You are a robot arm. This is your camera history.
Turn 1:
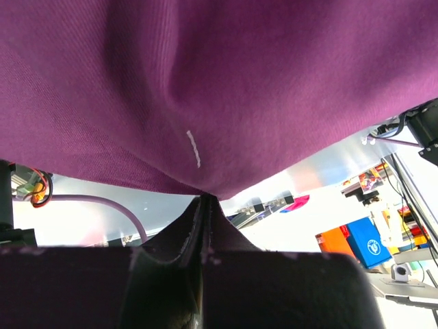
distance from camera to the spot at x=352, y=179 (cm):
100
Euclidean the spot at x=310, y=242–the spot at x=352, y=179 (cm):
173
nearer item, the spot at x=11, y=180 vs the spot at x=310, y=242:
spot at x=11, y=180
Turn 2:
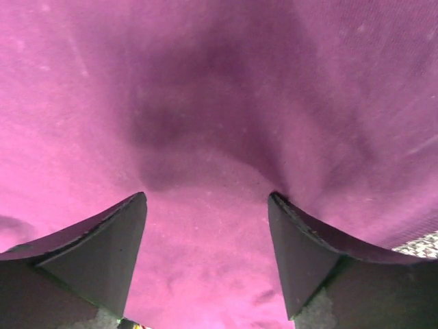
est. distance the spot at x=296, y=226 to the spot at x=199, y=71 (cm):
7
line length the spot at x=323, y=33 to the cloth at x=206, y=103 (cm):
5
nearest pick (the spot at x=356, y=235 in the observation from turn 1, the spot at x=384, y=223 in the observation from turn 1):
spot at x=384, y=223 in the observation from turn 1
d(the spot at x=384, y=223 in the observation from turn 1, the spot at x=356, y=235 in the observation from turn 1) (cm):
154
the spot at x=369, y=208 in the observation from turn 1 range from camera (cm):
147
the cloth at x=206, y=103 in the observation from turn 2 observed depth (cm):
10
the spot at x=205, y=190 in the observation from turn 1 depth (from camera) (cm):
15
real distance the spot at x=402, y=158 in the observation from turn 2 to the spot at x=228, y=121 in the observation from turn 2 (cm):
7
